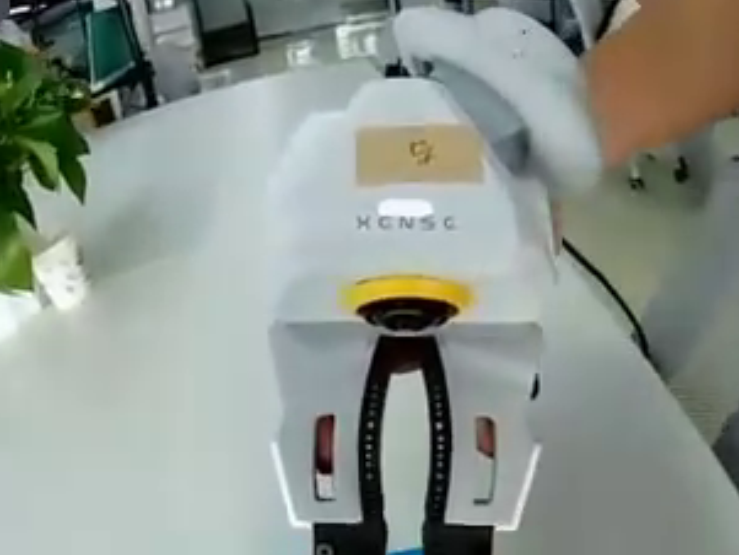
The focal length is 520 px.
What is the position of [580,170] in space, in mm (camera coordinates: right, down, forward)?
(48, -27, 113)

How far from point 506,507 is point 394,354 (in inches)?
2.32

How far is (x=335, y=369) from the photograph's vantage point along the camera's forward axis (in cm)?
15.7

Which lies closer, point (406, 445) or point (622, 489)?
point (622, 489)

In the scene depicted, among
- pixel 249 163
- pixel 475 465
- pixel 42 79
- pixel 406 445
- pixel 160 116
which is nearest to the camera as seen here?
pixel 475 465

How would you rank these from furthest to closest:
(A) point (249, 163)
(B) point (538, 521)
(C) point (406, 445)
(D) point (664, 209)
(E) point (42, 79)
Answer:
(D) point (664, 209) → (A) point (249, 163) → (E) point (42, 79) → (C) point (406, 445) → (B) point (538, 521)

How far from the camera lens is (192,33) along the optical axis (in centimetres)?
491.2

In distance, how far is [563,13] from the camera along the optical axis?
14.438ft

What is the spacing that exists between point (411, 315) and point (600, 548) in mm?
210

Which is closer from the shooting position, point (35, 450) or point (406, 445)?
point (406, 445)

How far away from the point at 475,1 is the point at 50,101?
5.086 meters

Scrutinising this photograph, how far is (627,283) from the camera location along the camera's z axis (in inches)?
66.19

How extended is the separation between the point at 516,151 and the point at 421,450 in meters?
0.233

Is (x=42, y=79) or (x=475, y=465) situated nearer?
(x=475, y=465)

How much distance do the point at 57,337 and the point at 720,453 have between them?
619 mm

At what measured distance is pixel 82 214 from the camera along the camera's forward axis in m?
0.797

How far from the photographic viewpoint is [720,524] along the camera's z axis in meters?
0.221

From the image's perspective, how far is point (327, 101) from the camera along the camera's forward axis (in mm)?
1102

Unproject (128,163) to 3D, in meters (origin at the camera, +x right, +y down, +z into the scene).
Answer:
(-0.504, -0.259, 1.002)

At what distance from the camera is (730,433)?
0.288 meters

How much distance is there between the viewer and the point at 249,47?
16.772 feet

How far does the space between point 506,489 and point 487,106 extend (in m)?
0.109

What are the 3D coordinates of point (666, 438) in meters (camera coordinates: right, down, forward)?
(0.190, 0.096, 0.280)
